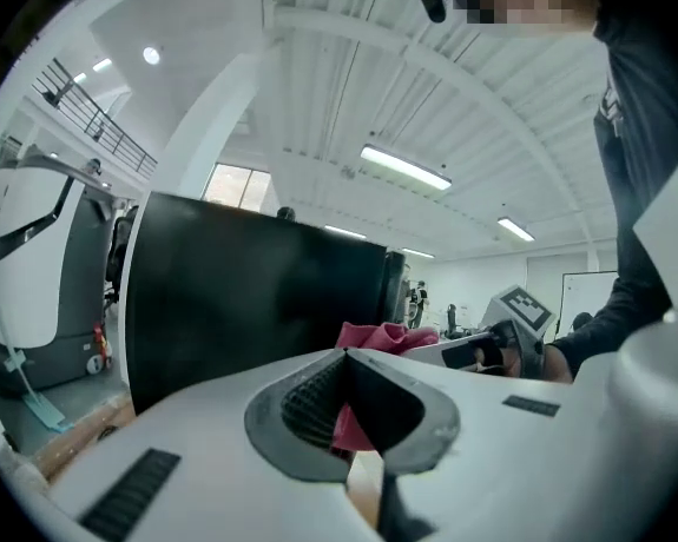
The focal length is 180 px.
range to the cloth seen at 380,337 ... 151 millimetres
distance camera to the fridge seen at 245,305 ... 219 millimetres
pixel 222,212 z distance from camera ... 204 millimetres
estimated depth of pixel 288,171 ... 2750 millimetres
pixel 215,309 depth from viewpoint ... 210 millimetres
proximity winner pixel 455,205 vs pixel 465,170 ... pixel 465,170
